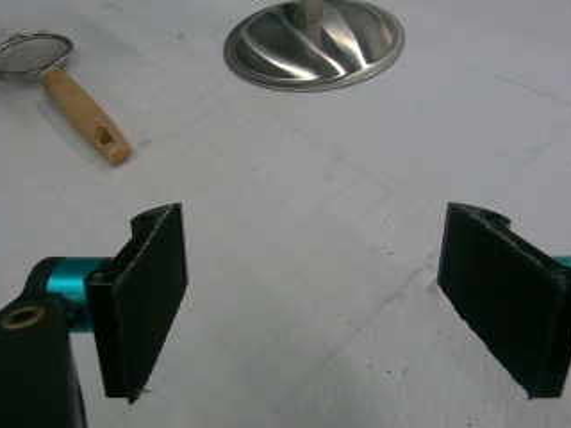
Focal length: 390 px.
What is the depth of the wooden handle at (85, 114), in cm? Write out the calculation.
Real size ≈ 2.1 cm
Endpoints: (74, 125), (96, 105)
Size in the image = √((96 − 74)² + (125 − 105)²) = 30 px
Distance from the camera = focal length × real size ÷ size in the image = 390 × 2.1 ÷ 30 = 27.3 cm
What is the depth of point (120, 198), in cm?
23.4
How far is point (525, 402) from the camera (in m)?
0.14
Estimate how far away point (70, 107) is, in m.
0.28
